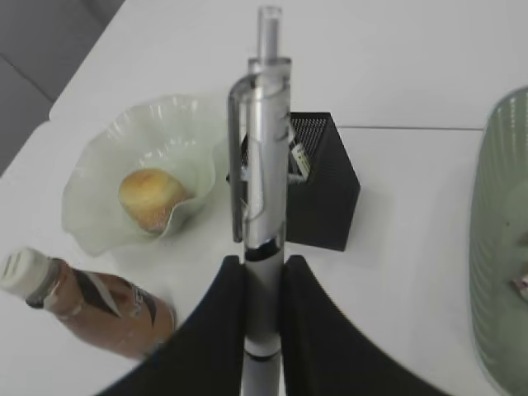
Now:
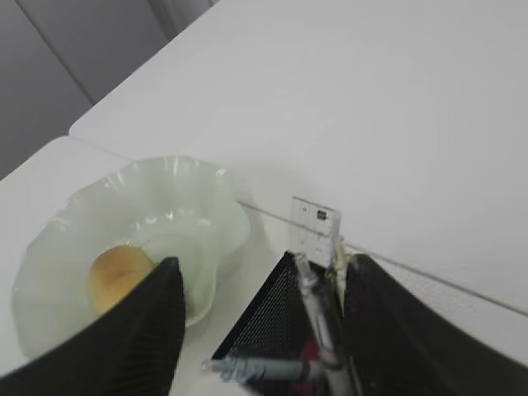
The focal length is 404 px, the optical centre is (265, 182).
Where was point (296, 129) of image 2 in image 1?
[243, 63]
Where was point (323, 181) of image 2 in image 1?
hidden
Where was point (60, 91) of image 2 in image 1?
[18, 94]
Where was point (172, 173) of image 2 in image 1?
[157, 114]
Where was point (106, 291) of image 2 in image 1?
[140, 188]
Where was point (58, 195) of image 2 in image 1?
[63, 164]
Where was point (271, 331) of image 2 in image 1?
hidden
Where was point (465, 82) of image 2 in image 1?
out of view
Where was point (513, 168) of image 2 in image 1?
[398, 47]
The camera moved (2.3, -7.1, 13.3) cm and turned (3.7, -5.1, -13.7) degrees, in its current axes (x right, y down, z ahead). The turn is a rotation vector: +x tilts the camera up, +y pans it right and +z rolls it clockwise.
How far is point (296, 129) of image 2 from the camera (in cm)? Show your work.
Match in image 1: (243, 63)
Lens distortion: small
Corrected for the turn = (243, 63) rotated by (-3.7, 5.1, 13.7) degrees = (304, 93)
Parallax in y = 93 - 129 = -36 px
Pixels from centre = 93 - 182 = -89 px
Depth = (focal length * move down - pixels from centre * move ahead) / parallax = (404 * (-7.1) - (-89) * 13.3) / (-36) = (-2868.4 - (-1183.7)) / (-36) = -1684.7 / (-36) = 46.8 cm
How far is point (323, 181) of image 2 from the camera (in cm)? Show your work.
Match in image 1: hidden, so can't triangulate
Estimated depth ≈ 40.4 cm
